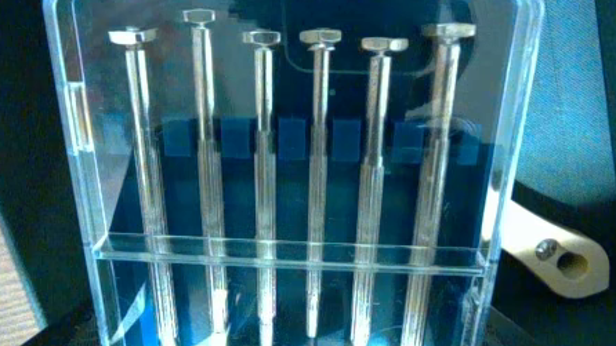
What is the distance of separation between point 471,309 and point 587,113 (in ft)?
0.455

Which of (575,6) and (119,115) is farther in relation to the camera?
(575,6)

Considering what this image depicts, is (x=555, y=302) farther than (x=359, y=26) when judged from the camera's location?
Yes

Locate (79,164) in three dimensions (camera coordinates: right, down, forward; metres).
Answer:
(-0.039, -0.001, 0.074)

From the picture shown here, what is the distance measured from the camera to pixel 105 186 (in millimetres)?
76

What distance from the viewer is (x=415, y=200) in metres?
0.077

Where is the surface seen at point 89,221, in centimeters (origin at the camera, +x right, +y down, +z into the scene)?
(-3.8, 0.8, 7.6)

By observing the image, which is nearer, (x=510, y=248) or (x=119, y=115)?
(x=119, y=115)

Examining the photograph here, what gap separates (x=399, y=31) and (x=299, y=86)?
18 millimetres

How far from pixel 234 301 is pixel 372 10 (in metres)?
0.055

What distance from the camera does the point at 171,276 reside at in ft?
0.264

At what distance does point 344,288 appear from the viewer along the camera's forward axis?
0.081m

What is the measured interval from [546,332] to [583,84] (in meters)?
0.097

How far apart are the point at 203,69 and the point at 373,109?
28 mm

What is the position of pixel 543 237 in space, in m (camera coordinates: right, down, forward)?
(0.092, 0.025, 0.177)

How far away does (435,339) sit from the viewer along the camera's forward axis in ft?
0.273

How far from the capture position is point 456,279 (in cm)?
7.9

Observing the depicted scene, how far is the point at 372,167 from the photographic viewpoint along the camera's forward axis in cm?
7.5

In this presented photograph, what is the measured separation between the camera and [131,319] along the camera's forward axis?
0.082m

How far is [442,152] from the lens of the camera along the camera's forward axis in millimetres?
74
